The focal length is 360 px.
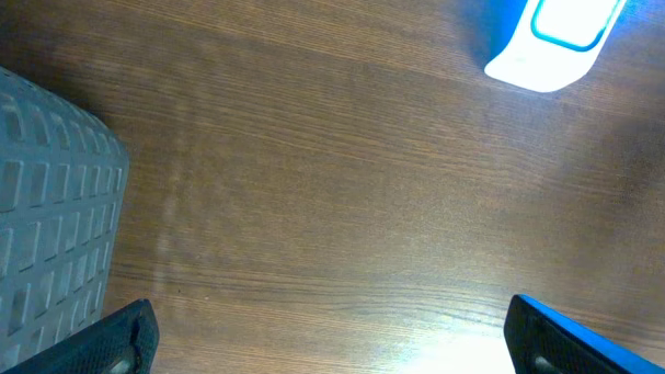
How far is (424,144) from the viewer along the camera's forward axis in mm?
398

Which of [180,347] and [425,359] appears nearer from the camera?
[180,347]

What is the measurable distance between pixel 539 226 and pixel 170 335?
433 mm

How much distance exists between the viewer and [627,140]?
419 mm

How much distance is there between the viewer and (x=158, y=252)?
375 millimetres

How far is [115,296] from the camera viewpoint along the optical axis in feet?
1.22

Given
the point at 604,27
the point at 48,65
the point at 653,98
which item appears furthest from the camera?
the point at 653,98

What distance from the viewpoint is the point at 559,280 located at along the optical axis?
1.365ft

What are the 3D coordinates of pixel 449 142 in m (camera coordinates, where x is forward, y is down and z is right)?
(0.400, -0.050, 0.132)

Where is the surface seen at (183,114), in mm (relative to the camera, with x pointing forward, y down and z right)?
(374, -76, -156)

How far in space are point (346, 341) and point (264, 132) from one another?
24.8cm

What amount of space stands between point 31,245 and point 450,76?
0.40m

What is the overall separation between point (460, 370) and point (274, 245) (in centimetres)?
26.1

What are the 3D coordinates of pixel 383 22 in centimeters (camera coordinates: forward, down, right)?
(39.1, -18.0, 5.6)

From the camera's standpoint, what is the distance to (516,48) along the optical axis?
0.35 meters

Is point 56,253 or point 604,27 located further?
point 604,27

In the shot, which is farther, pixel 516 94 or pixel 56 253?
pixel 516 94

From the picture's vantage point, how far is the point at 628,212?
422mm

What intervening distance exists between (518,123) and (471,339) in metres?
0.26

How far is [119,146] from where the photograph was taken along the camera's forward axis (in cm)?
34.6

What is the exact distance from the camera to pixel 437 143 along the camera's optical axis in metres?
0.40

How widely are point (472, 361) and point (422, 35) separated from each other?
0.38m

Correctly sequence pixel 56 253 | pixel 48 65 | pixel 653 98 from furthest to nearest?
1. pixel 653 98
2. pixel 48 65
3. pixel 56 253
